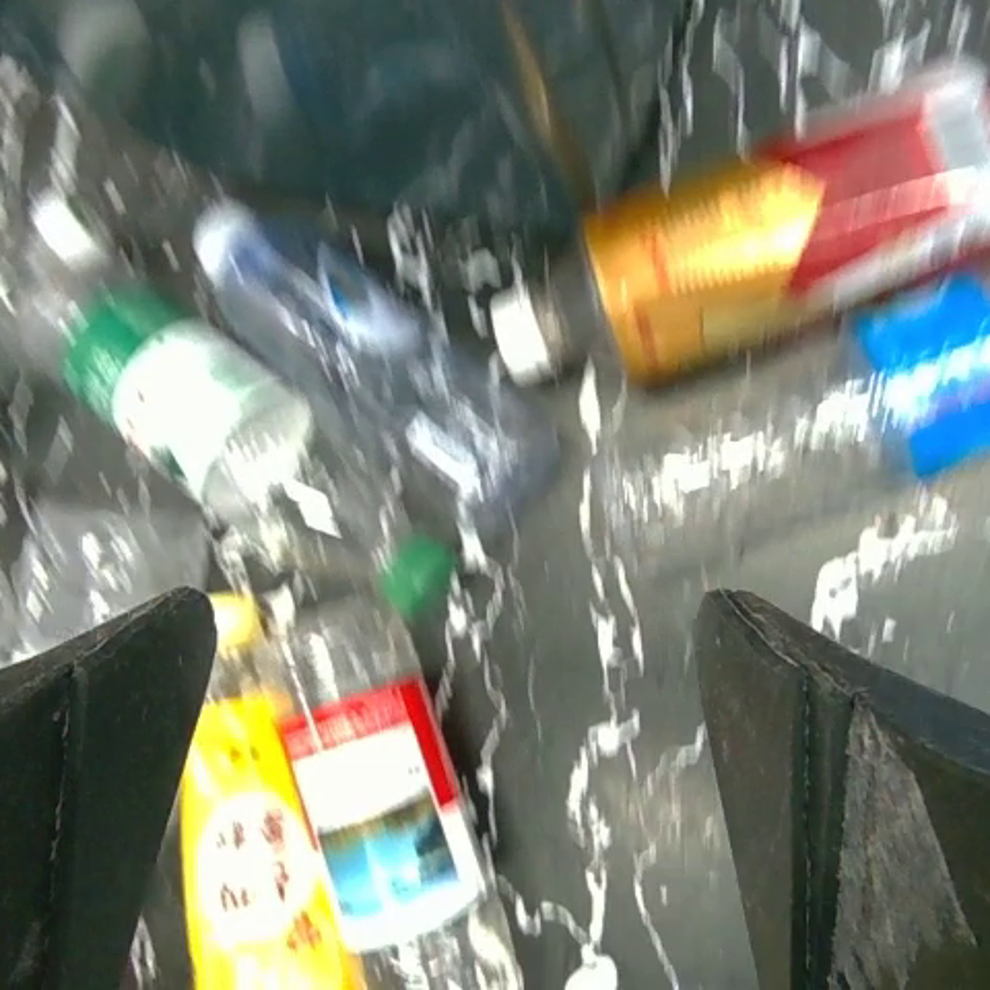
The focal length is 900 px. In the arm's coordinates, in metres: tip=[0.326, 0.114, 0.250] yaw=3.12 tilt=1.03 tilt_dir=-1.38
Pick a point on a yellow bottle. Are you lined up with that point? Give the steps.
Yellow bottle: pixel (265, 939)
Going straight down, the gripper lands at: (655, 606)
Gap right in the picture: about -0.142 m
Gap up in the picture: about -0.125 m
Picture right, in the arm's axes = (cos(yaw), sin(yaw)) = (cos(3.12), sin(3.12)) = (-1.000, 0.022)
Picture up, in the arm's axes = (-sin(yaw), cos(yaw)) = (-0.022, -1.000)
Move = gap right * picture right + gap up * picture up = -0.142 * (-1.000, 0.022) + (-0.125) * (-0.022, -1.000) = (0.145, 0.122) m
Goal = tip + move = (0.326, 0.114) + (0.145, 0.122) = (0.471, 0.236) m
Length of the move = sqrt(0.145^2 + 0.122^2) = 0.189 m
Lined up (within 0.02 m)? 0.189 >= 0.02, so no
